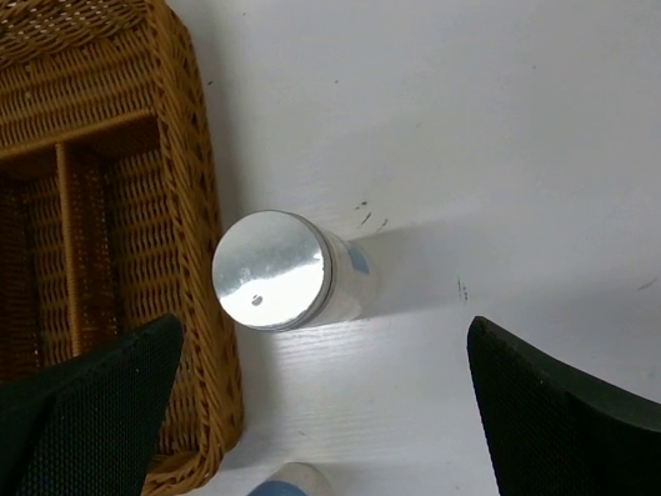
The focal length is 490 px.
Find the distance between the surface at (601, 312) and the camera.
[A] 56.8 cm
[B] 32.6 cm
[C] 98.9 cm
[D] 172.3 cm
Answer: [B] 32.6 cm
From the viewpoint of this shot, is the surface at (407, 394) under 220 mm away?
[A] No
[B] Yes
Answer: [A] No
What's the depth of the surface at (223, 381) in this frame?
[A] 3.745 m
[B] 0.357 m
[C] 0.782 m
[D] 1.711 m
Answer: [B] 0.357 m
